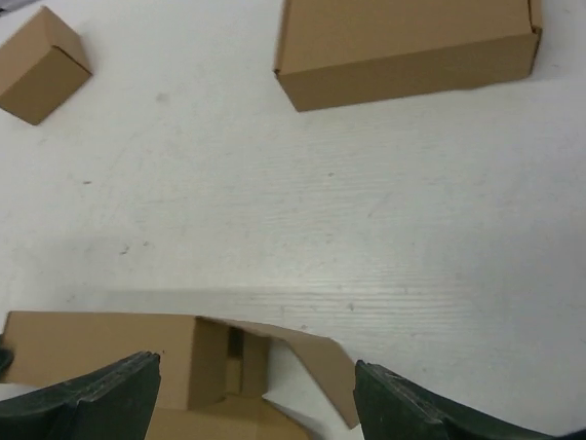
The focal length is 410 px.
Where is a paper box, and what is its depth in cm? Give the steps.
Pixel: (445, 19)
Endpoints: (279, 41), (540, 6)
Span in pixels = √((540 - 279)² + (41 - 6)²) = 263 px
Physical span ≈ 16.6 cm
Depth = focal length × physical span / span in pixels = 410 × 16.6 / 263 = 25.9 cm
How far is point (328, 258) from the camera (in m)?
0.29
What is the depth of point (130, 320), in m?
0.24
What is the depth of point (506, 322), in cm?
23.1
